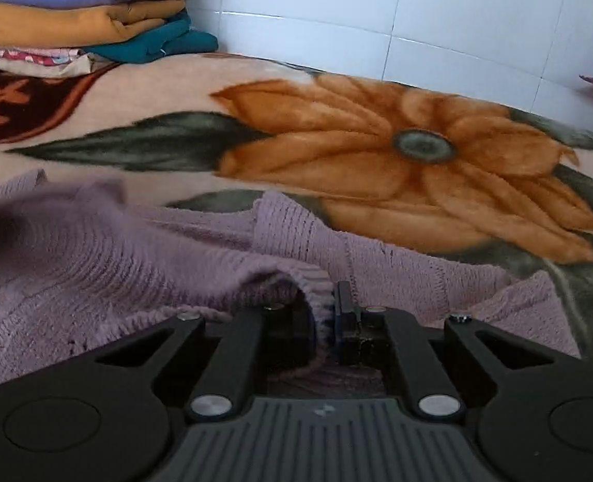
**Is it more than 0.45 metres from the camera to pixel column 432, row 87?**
yes

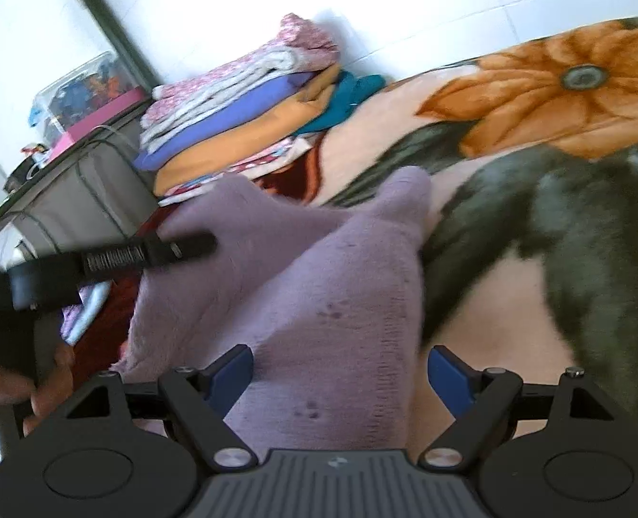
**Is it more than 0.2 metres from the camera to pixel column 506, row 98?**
yes

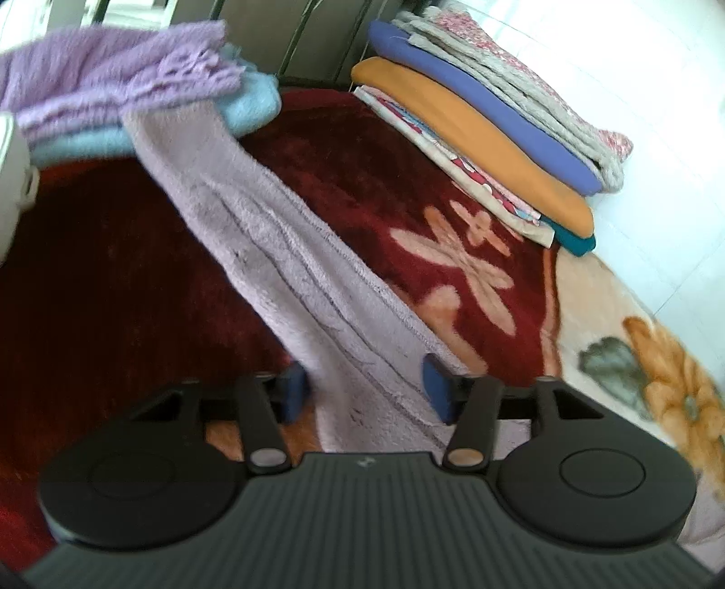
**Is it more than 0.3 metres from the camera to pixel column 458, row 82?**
yes

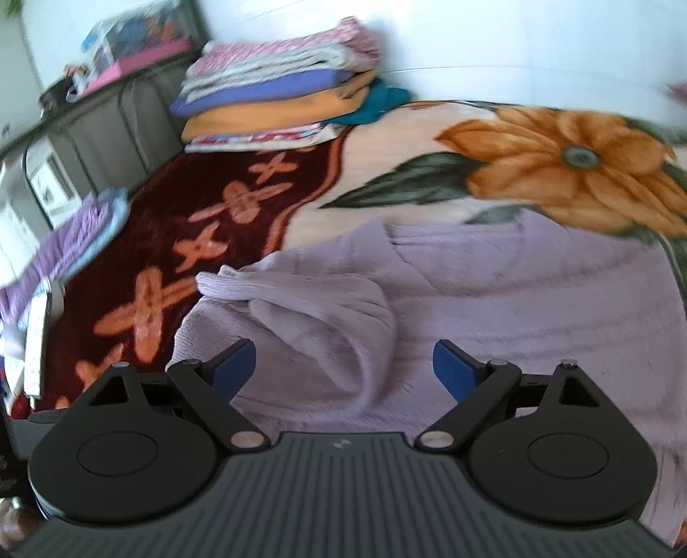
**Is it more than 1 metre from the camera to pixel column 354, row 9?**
no

